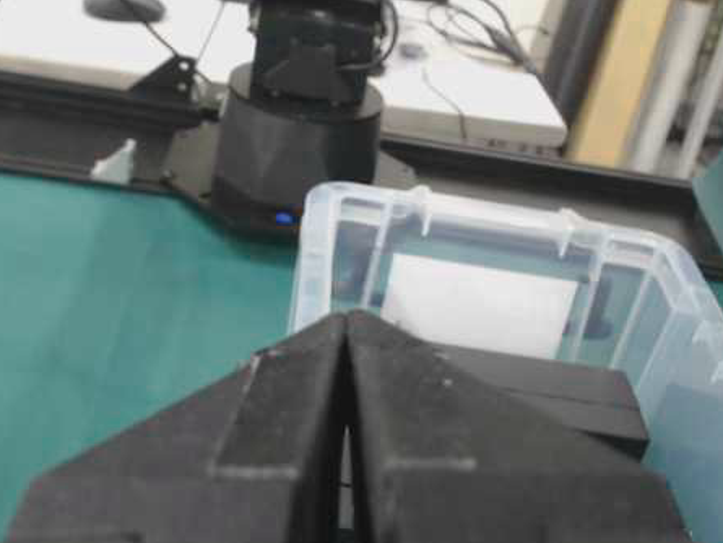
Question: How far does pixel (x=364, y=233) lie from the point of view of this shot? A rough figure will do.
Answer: roughly 50 cm

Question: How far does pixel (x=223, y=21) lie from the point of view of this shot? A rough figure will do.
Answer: roughly 112 cm

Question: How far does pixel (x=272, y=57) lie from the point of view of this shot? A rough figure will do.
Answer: roughly 70 cm

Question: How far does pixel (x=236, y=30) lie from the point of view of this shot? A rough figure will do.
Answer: roughly 111 cm

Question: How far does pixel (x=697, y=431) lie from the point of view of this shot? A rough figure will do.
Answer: roughly 44 cm

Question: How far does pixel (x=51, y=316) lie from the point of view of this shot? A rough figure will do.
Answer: roughly 59 cm

